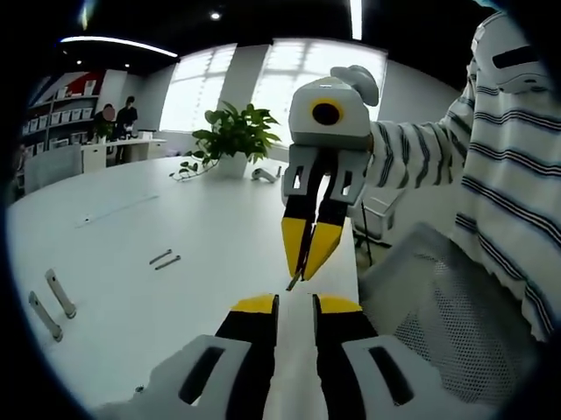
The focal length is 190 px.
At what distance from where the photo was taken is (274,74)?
210.8 cm

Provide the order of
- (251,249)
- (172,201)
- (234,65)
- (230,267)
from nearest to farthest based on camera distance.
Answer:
(230,267) → (251,249) → (172,201) → (234,65)

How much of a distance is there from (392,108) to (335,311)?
254.9 cm

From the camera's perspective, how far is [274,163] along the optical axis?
1.733 m

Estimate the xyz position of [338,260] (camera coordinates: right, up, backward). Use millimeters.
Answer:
(98, -99, -383)

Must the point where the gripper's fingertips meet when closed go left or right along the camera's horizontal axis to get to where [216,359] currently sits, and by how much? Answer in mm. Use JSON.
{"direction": "left", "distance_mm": 31}

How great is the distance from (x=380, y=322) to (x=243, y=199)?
20.64 inches

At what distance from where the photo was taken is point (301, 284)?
28.7 cm

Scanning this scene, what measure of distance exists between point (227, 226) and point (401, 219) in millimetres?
2200

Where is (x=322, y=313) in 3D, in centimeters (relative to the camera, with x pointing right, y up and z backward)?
(1.4, -4.9, -8.2)

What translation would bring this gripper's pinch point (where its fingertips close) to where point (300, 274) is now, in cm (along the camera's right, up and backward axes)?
(0.2, 1.1, -2.6)

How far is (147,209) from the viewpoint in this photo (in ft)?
1.209

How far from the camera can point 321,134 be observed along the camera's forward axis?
15.6cm

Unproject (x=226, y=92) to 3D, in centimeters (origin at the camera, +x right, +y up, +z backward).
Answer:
(-103.8, 190.8, -232.4)

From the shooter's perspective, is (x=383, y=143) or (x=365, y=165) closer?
(x=365, y=165)

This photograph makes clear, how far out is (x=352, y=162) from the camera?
16.3cm

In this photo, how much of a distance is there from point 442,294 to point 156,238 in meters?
0.478

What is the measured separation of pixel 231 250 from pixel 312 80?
8.390ft

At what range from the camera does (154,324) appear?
142 mm

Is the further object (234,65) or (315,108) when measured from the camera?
(234,65)

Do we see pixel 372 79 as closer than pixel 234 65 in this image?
Yes

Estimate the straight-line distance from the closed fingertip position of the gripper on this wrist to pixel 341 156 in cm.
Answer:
13.3

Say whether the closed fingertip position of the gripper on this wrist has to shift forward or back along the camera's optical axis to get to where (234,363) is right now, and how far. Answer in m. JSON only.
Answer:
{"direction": "back", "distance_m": 0.070}

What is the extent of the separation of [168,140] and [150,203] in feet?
11.658

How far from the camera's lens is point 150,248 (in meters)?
0.254

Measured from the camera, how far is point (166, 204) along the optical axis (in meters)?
0.421

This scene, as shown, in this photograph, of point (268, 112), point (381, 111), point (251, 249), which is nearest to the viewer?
point (251, 249)
